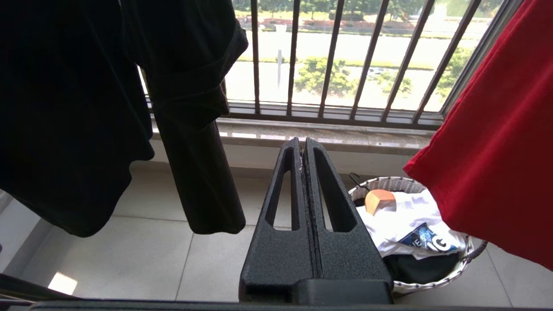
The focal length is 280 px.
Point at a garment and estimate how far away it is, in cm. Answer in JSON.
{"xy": [408, 229], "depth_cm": 79.2}
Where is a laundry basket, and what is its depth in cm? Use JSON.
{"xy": [392, 184], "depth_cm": 95.4}
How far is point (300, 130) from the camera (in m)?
1.236
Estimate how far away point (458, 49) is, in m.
1.063
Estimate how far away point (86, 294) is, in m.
0.946
